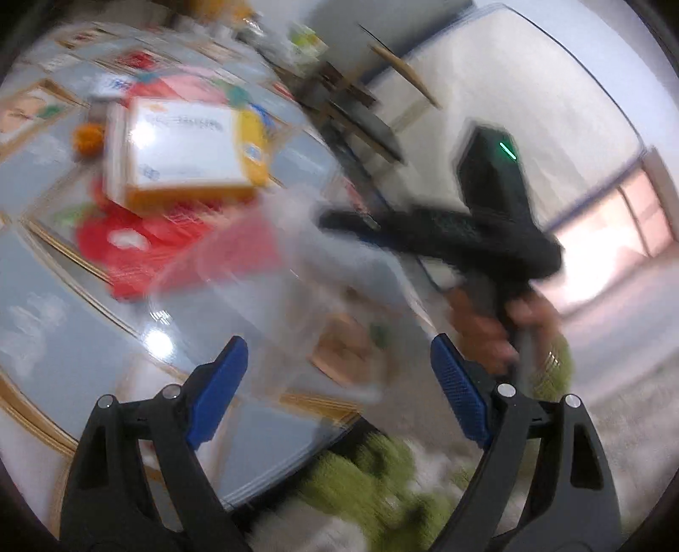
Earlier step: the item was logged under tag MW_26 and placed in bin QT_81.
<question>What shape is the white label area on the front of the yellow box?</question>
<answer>Rectangular</answer>
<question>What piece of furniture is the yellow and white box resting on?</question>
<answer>Table</answer>
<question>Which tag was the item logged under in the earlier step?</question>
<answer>MW_26</answer>
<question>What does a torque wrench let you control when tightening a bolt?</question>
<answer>The tightening torque applied</answer>
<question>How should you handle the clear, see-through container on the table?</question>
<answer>Gently, without squeezing hard</answer>
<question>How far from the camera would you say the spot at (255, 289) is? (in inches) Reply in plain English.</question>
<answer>Along the camera's viewing axis, the spot at (255, 289) is 7.1 inches out.</answer>
